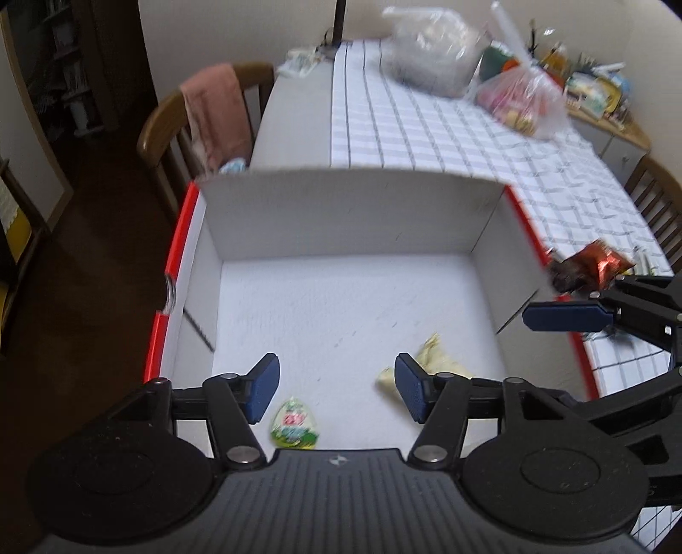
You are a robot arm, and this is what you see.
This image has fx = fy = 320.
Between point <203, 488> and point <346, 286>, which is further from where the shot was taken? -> point <346, 286>
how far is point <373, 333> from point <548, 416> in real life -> 21.7 cm
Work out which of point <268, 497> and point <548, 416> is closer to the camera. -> point <268, 497>
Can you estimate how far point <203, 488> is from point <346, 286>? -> 26.7 cm
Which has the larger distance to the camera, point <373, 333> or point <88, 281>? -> point <88, 281>
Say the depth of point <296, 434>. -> 21.7 cm
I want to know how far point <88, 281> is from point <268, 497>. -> 150.4 cm
